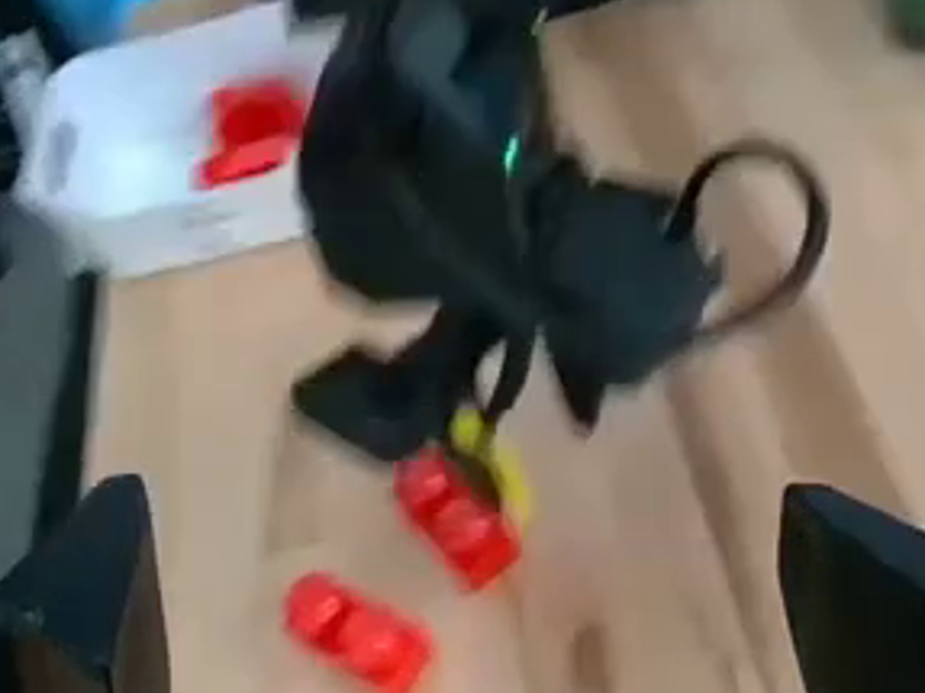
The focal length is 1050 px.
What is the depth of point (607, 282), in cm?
34.2
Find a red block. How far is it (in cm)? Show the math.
Location: (359, 633)
Opposite edges: (291, 589), (420, 673)
Span in pixels = sqrt((420 - 291)^2 + (673 - 589)^2) = 154 px
Actual span ≈ 6.8 cm
Distance from the camera = focal length * actual span / span in pixels = 1050 * 6.8 / 154 = 46.4 cm
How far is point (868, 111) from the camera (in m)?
0.602
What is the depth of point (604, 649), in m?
0.452
